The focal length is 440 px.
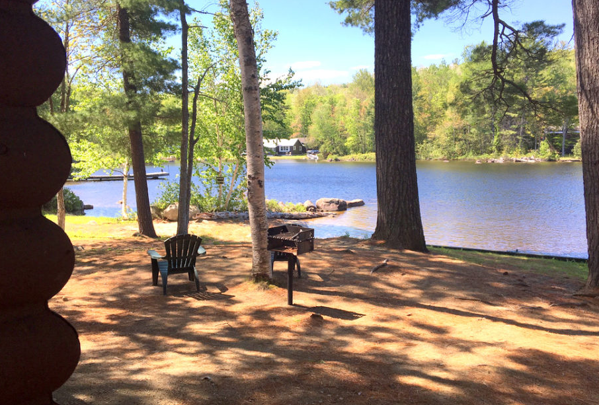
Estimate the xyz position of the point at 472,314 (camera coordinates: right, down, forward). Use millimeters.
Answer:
(1938, 1252, 4868)

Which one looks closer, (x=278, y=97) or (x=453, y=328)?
(x=453, y=328)

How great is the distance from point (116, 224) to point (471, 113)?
12.3 metres

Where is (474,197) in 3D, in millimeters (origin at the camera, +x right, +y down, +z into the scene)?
(10306, -271, 25659)

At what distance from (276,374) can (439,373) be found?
3.89ft

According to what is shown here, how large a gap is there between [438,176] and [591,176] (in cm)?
3496

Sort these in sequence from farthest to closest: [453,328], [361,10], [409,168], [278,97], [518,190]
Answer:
[518,190], [278,97], [361,10], [409,168], [453,328]

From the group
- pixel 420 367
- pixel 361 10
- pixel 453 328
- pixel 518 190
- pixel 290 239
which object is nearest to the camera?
pixel 420 367

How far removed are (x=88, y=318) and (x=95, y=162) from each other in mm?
14091

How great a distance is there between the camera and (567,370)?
328 centimetres

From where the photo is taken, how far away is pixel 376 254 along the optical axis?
7.57 meters

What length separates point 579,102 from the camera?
5887 millimetres

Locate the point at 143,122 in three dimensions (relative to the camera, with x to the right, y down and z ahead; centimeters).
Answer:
(-401, -205, 1125)

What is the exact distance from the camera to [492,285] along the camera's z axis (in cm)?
610

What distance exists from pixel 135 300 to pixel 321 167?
55192mm

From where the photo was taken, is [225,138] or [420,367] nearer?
[420,367]

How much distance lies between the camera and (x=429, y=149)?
68886mm

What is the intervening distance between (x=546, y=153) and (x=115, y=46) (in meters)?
57.2

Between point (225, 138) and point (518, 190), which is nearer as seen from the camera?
point (225, 138)

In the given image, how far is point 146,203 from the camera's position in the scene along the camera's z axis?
12606 millimetres

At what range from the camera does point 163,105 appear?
1178cm

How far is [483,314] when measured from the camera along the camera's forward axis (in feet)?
15.9

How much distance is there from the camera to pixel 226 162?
19.4 metres
